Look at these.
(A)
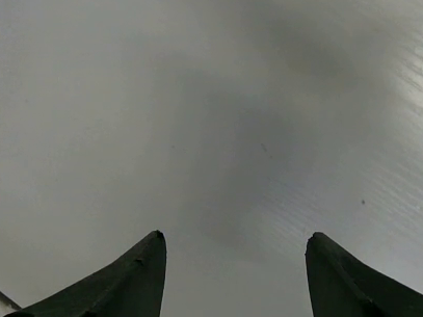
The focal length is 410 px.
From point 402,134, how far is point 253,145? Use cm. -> 8.2
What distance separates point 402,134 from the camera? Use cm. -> 20.8
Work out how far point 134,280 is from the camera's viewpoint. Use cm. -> 10.3
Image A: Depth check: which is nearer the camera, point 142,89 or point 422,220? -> point 422,220
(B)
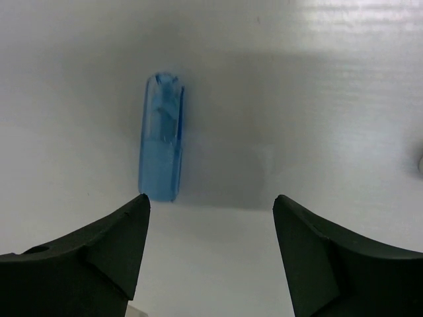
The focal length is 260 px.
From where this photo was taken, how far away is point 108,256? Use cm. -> 8.9
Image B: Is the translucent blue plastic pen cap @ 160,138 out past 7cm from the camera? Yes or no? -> yes
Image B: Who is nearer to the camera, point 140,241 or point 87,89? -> point 140,241
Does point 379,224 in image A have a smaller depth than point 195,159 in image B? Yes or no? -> no
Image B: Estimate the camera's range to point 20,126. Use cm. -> 17.4
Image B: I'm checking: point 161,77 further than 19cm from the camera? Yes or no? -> no
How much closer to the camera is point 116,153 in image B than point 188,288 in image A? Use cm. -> 10.6
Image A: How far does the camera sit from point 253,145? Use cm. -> 24.0
